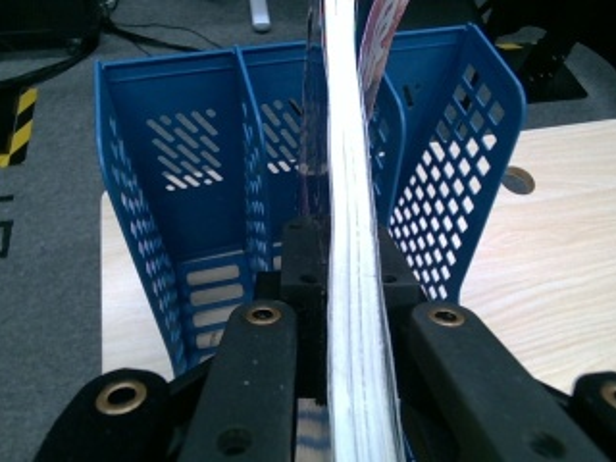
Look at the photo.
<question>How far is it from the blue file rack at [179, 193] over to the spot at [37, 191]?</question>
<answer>1108 millimetres</answer>
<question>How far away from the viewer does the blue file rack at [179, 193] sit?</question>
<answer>370 millimetres</answer>
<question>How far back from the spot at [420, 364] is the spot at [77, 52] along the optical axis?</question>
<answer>1461 millimetres</answer>
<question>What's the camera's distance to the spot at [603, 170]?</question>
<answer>615 millimetres</answer>
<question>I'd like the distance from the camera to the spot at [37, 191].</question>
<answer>1226 millimetres</answer>
